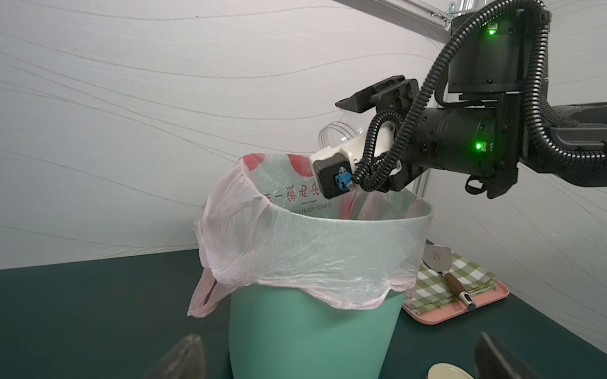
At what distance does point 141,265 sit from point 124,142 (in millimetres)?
214

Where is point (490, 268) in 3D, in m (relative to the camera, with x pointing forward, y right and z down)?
(0.823, 0.498, 0.195)

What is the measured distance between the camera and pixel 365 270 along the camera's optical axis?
1.008ft

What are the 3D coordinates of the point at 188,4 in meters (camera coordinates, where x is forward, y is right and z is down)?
(0.546, -0.185, -0.287)

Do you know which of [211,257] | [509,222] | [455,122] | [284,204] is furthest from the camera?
[509,222]

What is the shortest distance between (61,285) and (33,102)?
266 mm

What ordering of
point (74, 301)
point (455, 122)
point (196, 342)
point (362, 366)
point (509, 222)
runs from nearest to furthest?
point (196, 342) < point (455, 122) < point (362, 366) < point (74, 301) < point (509, 222)

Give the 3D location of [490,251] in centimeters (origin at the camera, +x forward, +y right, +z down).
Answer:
(82.3, 50.0, 15.4)

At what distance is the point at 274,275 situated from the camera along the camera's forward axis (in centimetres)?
29.9

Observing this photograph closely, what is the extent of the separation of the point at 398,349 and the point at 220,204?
1.219 feet

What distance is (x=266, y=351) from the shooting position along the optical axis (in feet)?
1.126

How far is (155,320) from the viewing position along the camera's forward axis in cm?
52.1

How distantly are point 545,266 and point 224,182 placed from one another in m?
0.747

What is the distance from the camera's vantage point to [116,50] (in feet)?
1.735

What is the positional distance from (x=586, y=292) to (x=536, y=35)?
687mm

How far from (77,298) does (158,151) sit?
246mm

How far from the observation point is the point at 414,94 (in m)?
0.291

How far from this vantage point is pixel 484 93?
234 millimetres

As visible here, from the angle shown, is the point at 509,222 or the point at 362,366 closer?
the point at 362,366

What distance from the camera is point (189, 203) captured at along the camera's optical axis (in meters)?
0.680

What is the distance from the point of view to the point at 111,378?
424 mm

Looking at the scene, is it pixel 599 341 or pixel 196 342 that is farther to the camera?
pixel 599 341

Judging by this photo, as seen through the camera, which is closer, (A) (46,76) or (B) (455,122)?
(B) (455,122)
